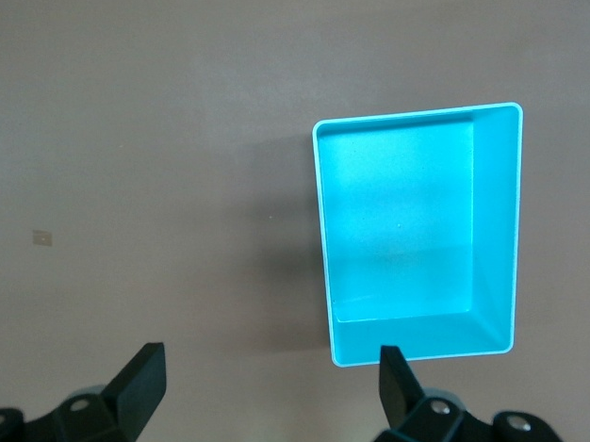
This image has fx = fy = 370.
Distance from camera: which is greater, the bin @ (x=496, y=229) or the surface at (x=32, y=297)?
the surface at (x=32, y=297)
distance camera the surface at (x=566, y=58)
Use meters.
about 0.488 m
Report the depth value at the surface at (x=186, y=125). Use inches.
about 20.5 in
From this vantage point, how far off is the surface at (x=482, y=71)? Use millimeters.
about 495 mm
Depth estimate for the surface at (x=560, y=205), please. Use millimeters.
about 530 mm
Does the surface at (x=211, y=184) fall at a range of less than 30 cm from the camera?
no
